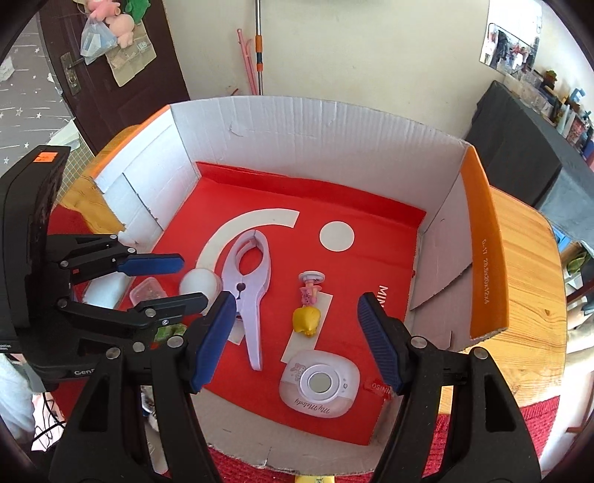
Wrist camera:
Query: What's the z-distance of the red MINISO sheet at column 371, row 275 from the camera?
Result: From where the picture was taken, the red MINISO sheet at column 371, row 275 is about 18.8 centimetres away.
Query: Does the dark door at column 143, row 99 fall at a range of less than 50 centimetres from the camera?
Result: no
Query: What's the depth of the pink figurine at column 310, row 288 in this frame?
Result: The pink figurine at column 310, row 288 lies at roughly 17.0 centimetres from the camera.
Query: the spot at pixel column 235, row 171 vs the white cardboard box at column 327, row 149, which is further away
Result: Of the spot at pixel column 235, row 171 and the white cardboard box at column 327, row 149, the more remote from the camera is the spot at pixel column 235, row 171.
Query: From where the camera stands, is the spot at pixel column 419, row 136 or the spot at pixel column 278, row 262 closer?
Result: Of the spot at pixel column 419, row 136 and the spot at pixel column 278, row 262, the one in front from the camera's view is the spot at pixel column 419, row 136.
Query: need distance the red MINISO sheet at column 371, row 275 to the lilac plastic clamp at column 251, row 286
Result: The segment joining the red MINISO sheet at column 371, row 275 and the lilac plastic clamp at column 251, row 286 has a length of 10.1 centimetres.
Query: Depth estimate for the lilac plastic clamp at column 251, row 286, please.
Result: The lilac plastic clamp at column 251, row 286 is at a depth of 17.1 centimetres.
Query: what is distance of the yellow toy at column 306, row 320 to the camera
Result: The z-distance from the camera to the yellow toy at column 306, row 320 is 15.5 centimetres.
